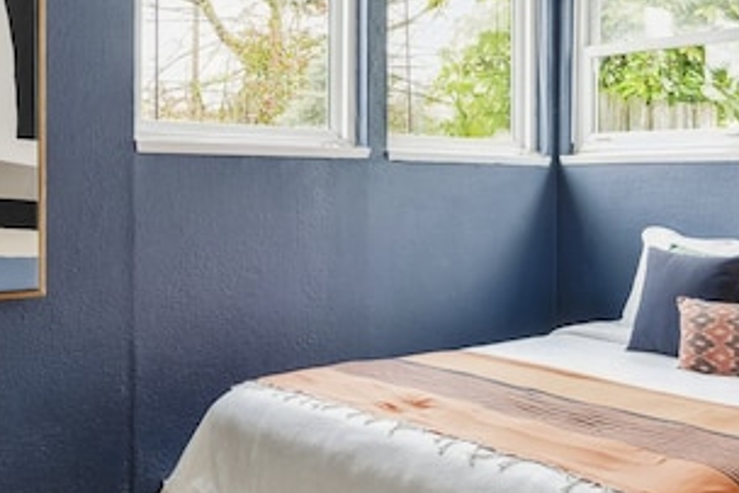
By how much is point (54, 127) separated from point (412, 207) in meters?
1.53

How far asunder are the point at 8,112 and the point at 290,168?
1.06 metres

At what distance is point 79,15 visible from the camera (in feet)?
10.5

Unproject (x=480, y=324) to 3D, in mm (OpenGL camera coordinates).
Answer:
(487, -343, -4422)

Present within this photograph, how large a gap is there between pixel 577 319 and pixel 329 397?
7.09 ft

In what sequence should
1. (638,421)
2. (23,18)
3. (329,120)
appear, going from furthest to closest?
(329,120) → (23,18) → (638,421)

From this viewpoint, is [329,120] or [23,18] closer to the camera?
[23,18]

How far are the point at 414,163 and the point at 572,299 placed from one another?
3.54 ft

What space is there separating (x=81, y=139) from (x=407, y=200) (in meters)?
1.41

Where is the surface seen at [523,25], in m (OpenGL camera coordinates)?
(0.71, 1.02, -4.65)

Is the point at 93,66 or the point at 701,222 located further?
the point at 701,222

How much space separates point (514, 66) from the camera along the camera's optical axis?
15.2 feet

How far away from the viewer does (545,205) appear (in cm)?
466

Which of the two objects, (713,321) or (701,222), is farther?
(701,222)

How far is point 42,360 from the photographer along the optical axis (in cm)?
316

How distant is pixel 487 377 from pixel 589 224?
1.74 meters

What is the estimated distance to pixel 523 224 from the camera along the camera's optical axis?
4.57 metres

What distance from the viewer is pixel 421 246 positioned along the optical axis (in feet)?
13.7

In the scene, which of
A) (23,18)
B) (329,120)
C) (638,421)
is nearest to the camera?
(638,421)

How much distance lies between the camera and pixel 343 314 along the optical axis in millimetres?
3914

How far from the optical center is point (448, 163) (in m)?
4.26

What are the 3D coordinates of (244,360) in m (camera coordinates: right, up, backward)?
(-0.45, -0.41, -3.62)

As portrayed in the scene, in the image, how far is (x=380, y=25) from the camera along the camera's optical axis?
4033mm
